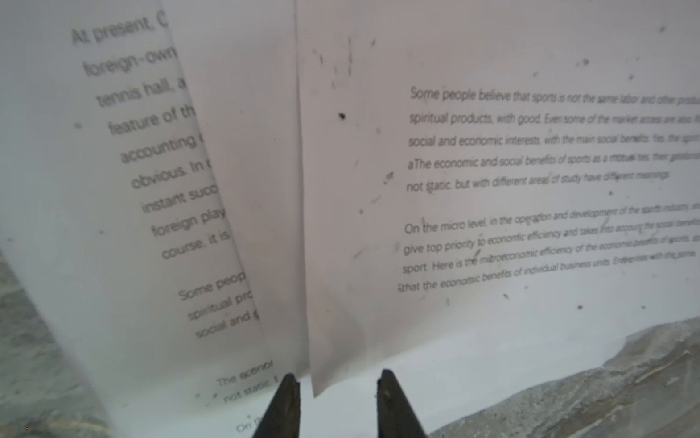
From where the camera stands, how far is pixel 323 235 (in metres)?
0.094

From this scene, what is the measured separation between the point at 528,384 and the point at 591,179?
87 millimetres

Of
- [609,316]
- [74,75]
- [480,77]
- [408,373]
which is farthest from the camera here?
[609,316]

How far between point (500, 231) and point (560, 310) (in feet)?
0.170

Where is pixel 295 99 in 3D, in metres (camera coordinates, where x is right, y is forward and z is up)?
(-0.015, 0.082, 0.031)

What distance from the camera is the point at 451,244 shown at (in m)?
0.106

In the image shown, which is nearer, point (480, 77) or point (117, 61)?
point (117, 61)

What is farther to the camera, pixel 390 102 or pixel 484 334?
pixel 484 334

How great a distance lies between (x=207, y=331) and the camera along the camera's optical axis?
9.1 centimetres

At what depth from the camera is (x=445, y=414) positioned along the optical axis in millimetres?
129

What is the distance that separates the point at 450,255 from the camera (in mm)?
107

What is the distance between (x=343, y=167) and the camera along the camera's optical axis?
0.089 metres

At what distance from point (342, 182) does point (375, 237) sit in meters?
0.020

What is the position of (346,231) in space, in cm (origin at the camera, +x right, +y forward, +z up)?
(-0.2, 9.5, -0.4)

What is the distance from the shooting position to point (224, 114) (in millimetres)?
77

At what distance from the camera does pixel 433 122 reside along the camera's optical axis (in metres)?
0.093

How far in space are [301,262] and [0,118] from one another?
0.259 feet
